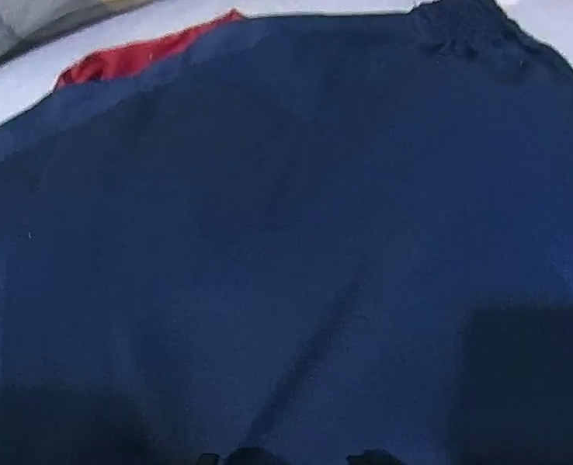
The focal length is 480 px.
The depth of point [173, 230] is 6.6 in.
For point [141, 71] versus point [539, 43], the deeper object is point [141, 71].
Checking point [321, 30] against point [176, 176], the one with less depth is point [176, 176].
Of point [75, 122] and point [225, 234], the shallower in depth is point [225, 234].
